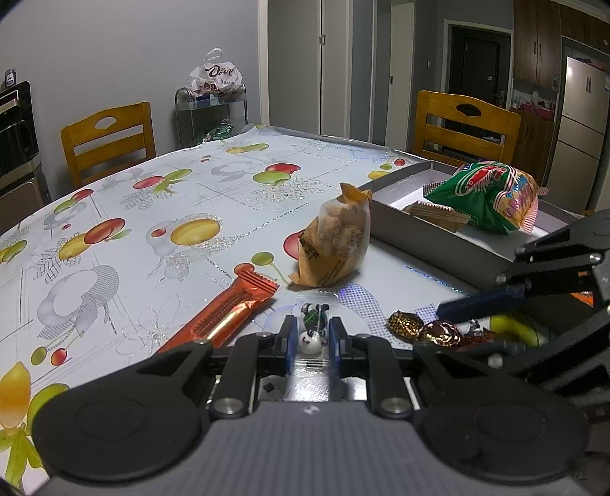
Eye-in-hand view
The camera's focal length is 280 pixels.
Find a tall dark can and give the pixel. This photo doesn't show any tall dark can.
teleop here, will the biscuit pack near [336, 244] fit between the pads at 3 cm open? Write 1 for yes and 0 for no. 0
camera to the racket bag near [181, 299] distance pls This image doesn't seem to have a racket bag in it.
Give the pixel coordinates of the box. [404, 225]
